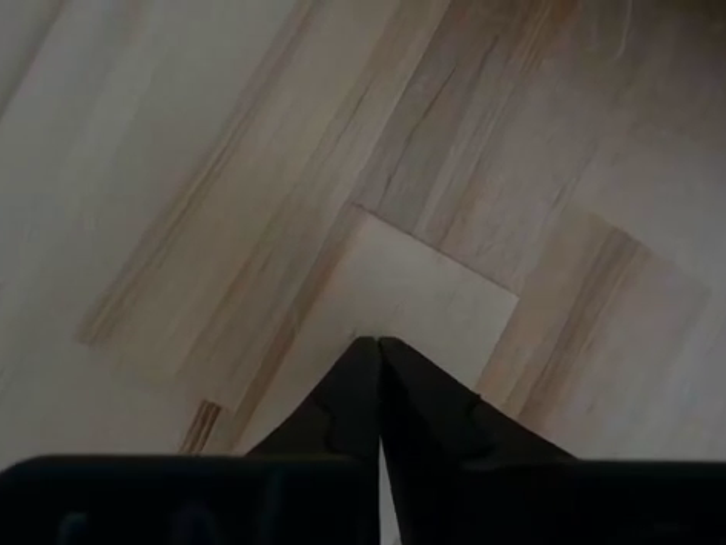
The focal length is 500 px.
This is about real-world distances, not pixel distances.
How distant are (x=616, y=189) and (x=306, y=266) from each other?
0.070 metres

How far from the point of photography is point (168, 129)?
0.095 meters

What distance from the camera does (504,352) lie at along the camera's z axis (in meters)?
0.110

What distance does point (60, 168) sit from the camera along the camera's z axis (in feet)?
0.303

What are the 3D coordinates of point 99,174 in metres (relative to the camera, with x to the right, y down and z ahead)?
(-0.051, -0.019, 0.094)

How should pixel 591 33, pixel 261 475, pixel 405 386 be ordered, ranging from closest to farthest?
pixel 261 475
pixel 405 386
pixel 591 33

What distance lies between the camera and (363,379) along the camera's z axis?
0.264ft

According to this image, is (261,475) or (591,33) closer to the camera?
(261,475)

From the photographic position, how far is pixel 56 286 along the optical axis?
9.4 centimetres

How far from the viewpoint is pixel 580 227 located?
4.34 inches

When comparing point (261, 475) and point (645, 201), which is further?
point (645, 201)

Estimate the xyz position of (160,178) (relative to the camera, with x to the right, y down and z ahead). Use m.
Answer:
(-0.040, -0.018, 0.096)

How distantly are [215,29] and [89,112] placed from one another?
2.9cm

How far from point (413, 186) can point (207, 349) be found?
54 millimetres

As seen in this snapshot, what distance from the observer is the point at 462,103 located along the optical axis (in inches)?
4.14

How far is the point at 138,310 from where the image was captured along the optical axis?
0.098 metres

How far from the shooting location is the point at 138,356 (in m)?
0.098

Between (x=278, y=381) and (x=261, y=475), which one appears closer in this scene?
(x=261, y=475)

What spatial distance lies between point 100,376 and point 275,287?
4.0cm

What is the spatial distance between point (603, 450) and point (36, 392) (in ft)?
0.404

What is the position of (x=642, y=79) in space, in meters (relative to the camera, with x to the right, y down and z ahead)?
(0.061, -0.043, 0.112)

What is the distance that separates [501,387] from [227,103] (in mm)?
83

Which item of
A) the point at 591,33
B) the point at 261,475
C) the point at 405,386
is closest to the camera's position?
the point at 261,475
